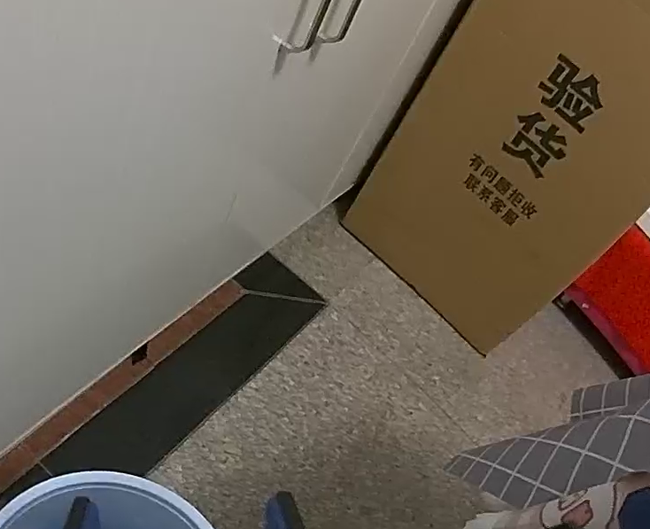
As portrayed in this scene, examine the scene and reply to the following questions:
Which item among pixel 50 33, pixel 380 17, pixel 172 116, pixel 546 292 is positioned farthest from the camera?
pixel 546 292

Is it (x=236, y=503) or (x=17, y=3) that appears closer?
(x=17, y=3)

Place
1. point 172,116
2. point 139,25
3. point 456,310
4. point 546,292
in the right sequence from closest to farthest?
point 139,25 < point 172,116 < point 546,292 < point 456,310

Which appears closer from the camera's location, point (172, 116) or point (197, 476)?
point (172, 116)

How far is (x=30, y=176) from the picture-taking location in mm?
313

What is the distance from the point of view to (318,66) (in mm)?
591

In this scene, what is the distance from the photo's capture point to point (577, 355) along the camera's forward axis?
1.369 m

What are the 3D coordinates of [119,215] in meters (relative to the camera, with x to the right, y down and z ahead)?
(-0.175, -0.046, 0.449)

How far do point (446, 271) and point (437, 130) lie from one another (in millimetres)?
294

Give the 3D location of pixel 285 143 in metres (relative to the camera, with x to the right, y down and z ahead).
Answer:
(-0.044, -0.151, 0.674)

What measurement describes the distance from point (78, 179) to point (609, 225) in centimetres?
89.0

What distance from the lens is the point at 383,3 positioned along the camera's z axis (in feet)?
2.000

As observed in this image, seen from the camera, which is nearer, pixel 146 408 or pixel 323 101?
pixel 323 101

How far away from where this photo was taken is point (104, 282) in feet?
1.664

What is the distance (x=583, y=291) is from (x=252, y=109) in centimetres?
114.6

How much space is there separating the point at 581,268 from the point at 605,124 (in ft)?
0.922

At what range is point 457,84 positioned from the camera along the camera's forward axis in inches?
37.10

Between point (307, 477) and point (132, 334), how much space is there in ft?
1.163

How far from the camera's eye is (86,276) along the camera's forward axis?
0.466 metres

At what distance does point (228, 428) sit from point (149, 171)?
1.582 feet

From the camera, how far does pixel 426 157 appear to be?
104.5 centimetres

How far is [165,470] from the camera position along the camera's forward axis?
70.6 centimetres

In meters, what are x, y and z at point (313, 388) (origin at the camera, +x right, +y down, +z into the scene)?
(-0.018, 0.209, 0.912)
